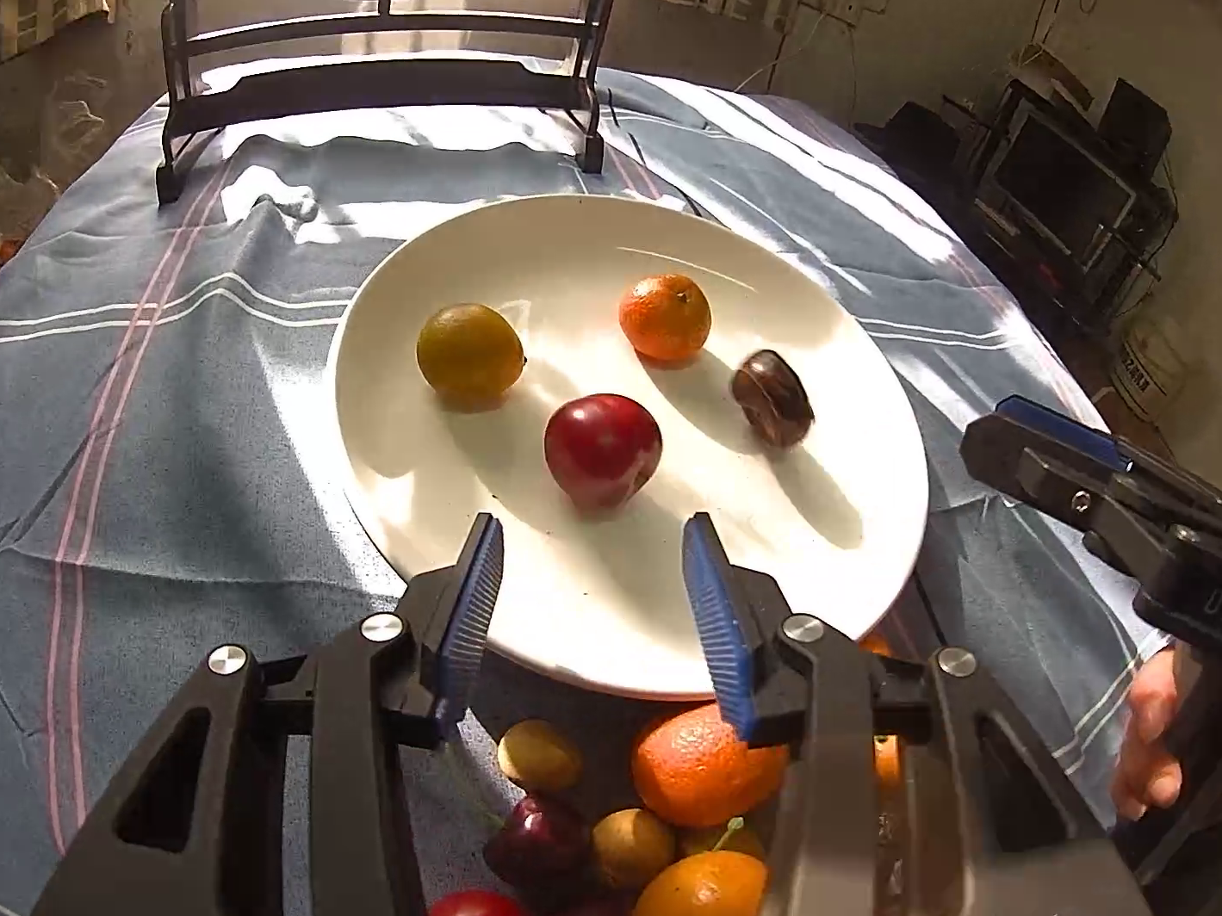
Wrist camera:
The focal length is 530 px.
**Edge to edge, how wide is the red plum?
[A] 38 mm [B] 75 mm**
[A] 38 mm

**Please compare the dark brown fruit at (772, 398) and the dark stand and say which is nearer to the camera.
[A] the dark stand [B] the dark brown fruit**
[B] the dark brown fruit

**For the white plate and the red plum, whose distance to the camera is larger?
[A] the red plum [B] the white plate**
[B] the white plate

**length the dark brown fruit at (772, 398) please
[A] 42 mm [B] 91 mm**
[A] 42 mm

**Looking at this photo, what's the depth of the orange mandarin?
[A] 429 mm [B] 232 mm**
[B] 232 mm

